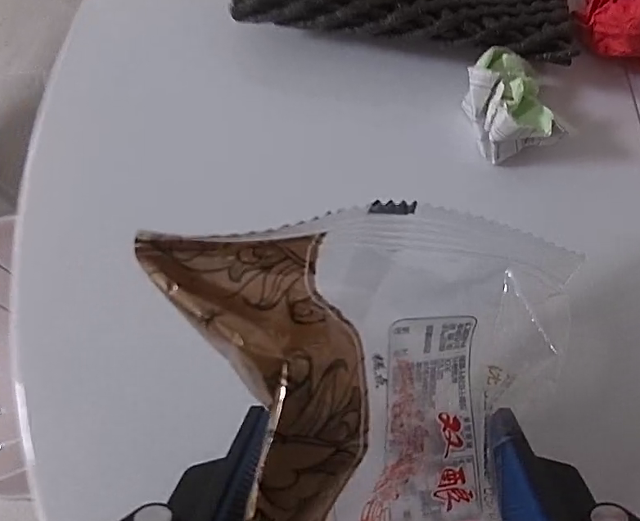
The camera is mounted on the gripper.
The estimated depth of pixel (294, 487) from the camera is 9 cm.
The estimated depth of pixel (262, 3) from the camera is 16 cm.
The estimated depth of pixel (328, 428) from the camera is 9 cm.
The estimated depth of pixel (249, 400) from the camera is 15 cm.
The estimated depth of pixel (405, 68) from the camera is 18 cm.
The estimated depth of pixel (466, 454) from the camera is 10 cm.
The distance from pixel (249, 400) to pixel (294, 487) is 6 cm.
